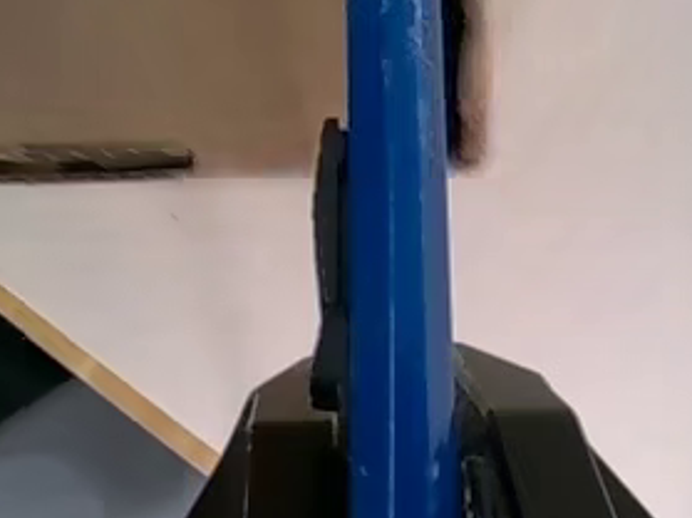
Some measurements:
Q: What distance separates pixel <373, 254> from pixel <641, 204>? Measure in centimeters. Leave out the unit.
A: 13
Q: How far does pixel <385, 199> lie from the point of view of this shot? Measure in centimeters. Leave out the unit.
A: 7
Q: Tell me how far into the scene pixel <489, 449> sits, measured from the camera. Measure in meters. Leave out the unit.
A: 0.07
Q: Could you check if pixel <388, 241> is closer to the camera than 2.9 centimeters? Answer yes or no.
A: No
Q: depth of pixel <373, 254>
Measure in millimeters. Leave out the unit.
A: 70
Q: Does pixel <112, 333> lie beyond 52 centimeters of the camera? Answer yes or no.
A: No
